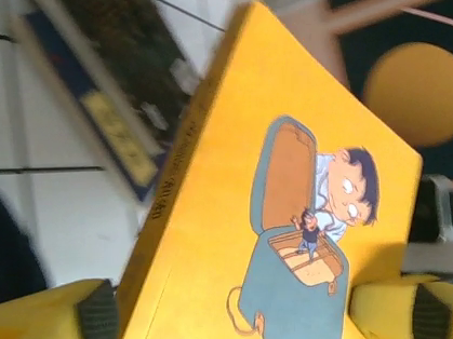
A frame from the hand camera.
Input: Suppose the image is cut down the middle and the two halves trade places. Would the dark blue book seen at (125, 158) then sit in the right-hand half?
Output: yes
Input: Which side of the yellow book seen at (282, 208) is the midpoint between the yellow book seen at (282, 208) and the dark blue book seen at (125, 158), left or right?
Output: left
